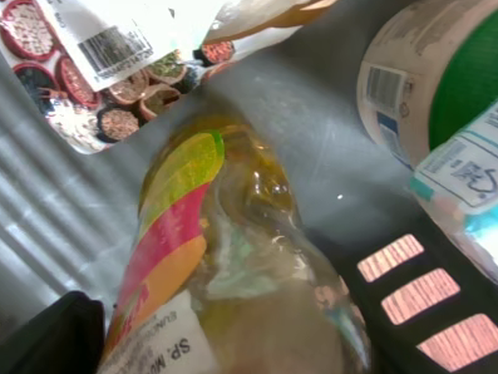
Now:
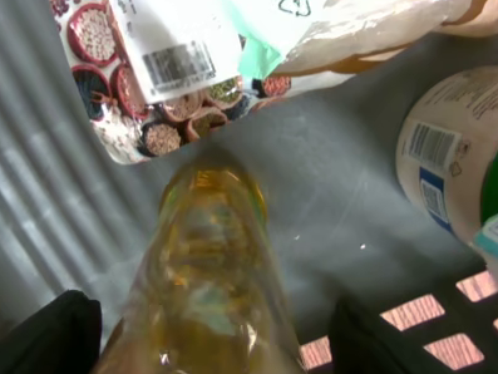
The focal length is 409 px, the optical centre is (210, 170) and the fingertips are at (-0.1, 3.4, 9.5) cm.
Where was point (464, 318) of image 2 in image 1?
[442, 252]
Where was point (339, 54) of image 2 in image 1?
[277, 8]
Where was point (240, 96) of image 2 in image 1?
[184, 68]
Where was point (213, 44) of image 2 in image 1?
[144, 21]
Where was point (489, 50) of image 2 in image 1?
out of view
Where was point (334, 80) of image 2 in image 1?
[280, 36]
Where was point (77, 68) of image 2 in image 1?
[18, 67]
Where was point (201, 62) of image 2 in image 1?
[136, 41]
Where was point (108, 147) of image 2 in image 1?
[69, 140]
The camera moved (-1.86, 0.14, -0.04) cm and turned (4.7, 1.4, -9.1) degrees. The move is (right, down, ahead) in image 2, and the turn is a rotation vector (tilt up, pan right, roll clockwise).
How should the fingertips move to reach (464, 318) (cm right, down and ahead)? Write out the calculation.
In image 1: (442, 252)
Lens distortion: small
Without the rotation = (442, 252) rotated by (-4.7, -1.4, 9.1) degrees = (416, 322)
Disparity in x = 416 − 464 = -48 px
Pixels from centre = 416 − 210 = 206 px
Depth = (focal length × move right − pixels from centre × move ahead) / disparity = (409 × (-1.86) − 206 × (-0.04)) / (-48) = (-760.74 − (-8.24)) / (-48) = -752.5 / (-48) = 15.7 cm
Right of the camera ≈ 9.9 cm
Down from the camera ≈ 5.7 cm
From the fingertips = (right, down, depth) − fingertips = (9.9, 5.7, 15.7) − (-0.1, 3.4, 9.5) = (10.0, 2.3, 6.2) cm
Would closing now pinch that exact spot? no
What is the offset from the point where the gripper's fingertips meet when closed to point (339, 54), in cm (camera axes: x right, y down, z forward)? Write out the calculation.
In image 1: (277, 8)
Lens distortion: small
Without the rotation = (277, 8) rotated by (-4.7, -1.4, 9.1) degrees = (286, 57)
Disparity in x = 286 − 339 = -53 px
Pixels from centre = 286 − 210 = 76 px
Depth = (focal length × move right − pixels from centre × move ahead) / disparity = (409 × (-1.86) − 76 × (-0.04)) / (-53) = (-760.74 − (-3.04)) / (-53) = -757.7 / (-53) = 14.3 cm
Right of the camera = (x − centre x) × depth / focal length = (339 − 210) × 14.3 / 409 = 4.5 cm
Down from the camera = (y − centre y) × depth / focal length = (54 − 170) × 14.3 / 409 = -4.1 cm
From the fingertips = (right, down, depth) − fingertips = (4.5, -4.1, 14.3) − (-0.1, 3.4, 9.5) = (4.6, -7.5, 4.8) cm
Would closing now pinch that exact spot? no
